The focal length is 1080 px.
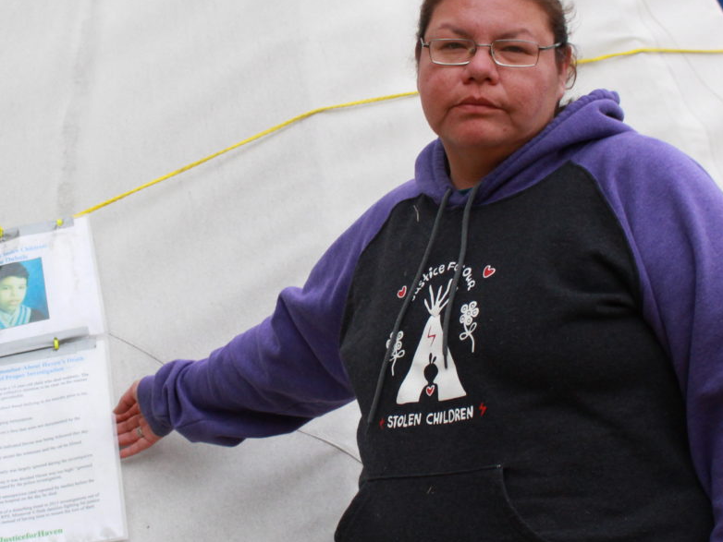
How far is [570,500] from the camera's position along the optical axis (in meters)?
1.20

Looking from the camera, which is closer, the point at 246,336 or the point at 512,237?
the point at 512,237

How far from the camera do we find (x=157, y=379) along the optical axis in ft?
6.10

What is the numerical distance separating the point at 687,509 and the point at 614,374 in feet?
0.53

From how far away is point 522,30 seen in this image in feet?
4.48

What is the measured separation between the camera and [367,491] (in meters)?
1.36

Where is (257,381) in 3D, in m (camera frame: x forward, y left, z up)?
(1.72, 0.17, -0.18)

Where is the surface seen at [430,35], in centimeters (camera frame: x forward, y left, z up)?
(142, -9, 31)

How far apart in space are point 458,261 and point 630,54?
3.76 feet

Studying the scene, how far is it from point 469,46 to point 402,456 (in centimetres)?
51

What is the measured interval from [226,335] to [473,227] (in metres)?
0.77

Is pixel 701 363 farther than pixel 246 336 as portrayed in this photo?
No

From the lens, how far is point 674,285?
1.21m

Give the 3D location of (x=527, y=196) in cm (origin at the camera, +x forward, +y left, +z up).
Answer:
(133, -20, 9)

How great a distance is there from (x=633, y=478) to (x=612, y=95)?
488 millimetres

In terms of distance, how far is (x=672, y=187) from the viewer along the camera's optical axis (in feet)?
4.09

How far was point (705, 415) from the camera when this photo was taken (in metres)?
1.22

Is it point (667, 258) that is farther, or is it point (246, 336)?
point (246, 336)

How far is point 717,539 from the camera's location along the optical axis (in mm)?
1187

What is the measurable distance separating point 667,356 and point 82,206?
1243mm

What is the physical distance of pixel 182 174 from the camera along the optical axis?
2.10 m
